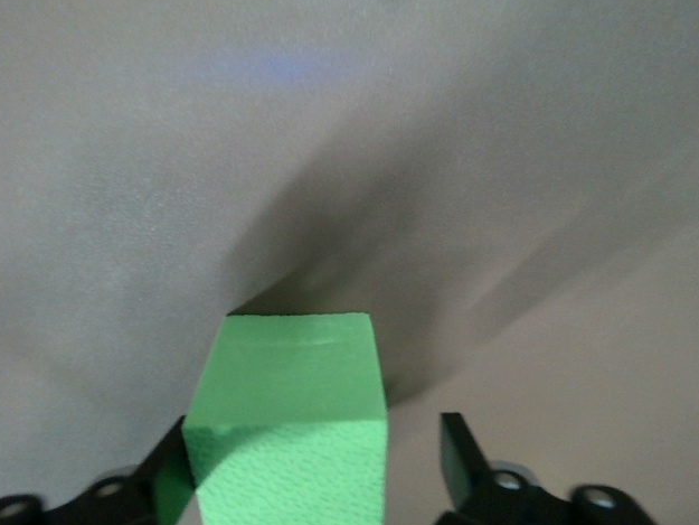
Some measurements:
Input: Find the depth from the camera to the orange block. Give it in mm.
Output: This image doesn't seem to have an orange block in it.
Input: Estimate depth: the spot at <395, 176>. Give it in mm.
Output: 155 millimetres or so.
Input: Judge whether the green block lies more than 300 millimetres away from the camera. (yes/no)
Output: no
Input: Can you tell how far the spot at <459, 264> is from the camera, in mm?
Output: 171 millimetres from the camera.
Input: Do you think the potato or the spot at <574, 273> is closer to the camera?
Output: I'd need a view that shows the potato, and this one doesn't.
